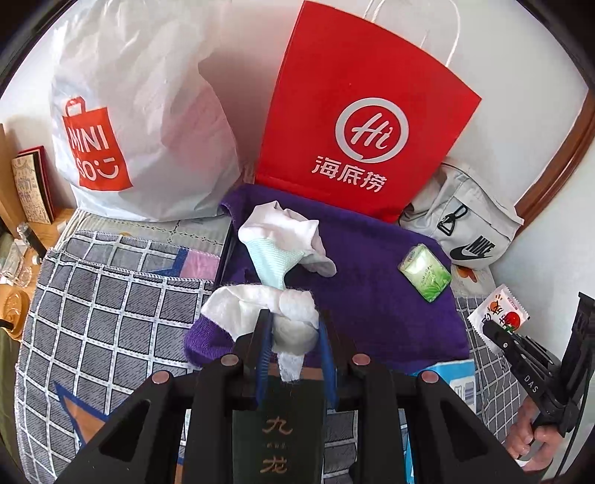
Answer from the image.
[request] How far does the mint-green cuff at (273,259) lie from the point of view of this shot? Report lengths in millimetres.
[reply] 216
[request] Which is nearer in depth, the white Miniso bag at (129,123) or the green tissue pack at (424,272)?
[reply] white Miniso bag
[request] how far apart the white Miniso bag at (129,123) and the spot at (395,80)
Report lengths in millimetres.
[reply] 240
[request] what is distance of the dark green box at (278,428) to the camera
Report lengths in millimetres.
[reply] 126
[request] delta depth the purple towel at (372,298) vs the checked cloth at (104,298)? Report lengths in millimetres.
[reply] 97
